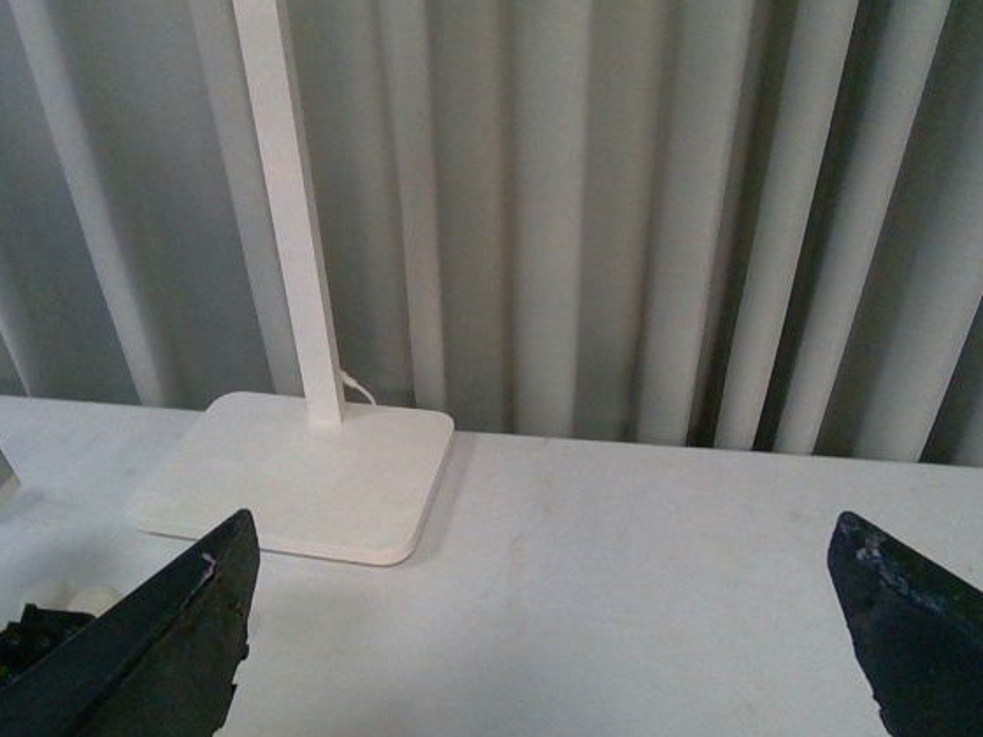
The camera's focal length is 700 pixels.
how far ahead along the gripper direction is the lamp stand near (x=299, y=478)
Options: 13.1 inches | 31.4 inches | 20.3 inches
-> 13.1 inches
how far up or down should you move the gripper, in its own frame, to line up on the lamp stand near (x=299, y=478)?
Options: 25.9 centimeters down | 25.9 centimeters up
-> 25.9 centimeters down
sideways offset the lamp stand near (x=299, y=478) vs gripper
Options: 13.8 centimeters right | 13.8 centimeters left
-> 13.8 centimeters left
